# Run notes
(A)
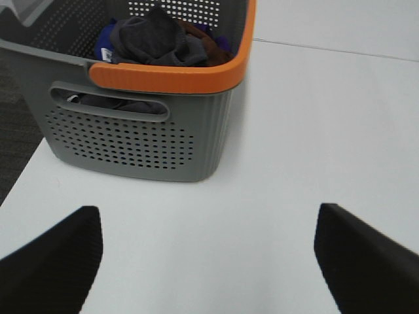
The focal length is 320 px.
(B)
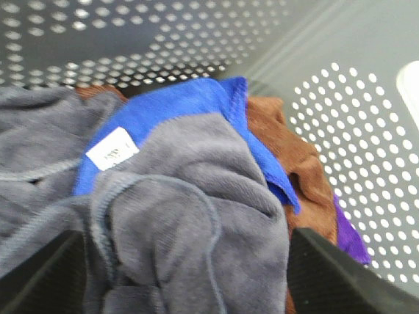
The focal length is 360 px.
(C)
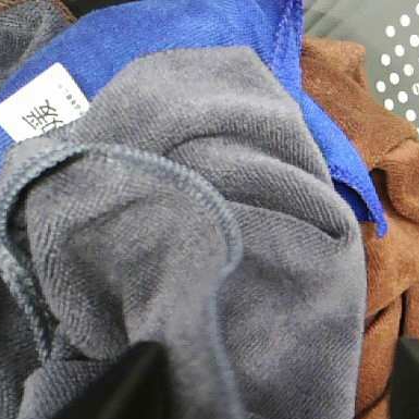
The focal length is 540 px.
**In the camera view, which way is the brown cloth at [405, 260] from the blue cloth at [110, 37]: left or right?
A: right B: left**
A

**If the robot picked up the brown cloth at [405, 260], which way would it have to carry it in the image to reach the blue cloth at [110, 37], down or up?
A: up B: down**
A

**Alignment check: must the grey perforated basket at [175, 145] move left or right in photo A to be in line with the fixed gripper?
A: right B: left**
A

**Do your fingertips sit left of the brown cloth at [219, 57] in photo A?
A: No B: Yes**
B

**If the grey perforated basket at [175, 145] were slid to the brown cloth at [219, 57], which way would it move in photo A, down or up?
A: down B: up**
B

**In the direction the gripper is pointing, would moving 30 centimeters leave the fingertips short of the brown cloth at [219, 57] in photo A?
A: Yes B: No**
A

